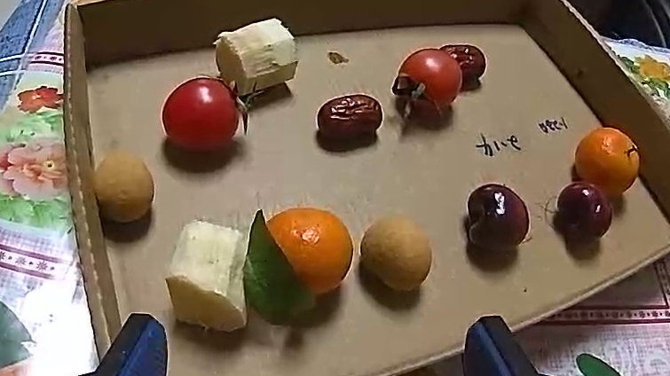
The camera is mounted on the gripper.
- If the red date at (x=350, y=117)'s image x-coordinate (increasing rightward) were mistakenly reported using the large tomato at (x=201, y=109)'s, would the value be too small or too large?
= too small
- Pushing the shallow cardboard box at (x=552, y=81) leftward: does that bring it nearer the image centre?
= yes
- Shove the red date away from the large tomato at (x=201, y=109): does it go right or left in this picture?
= right
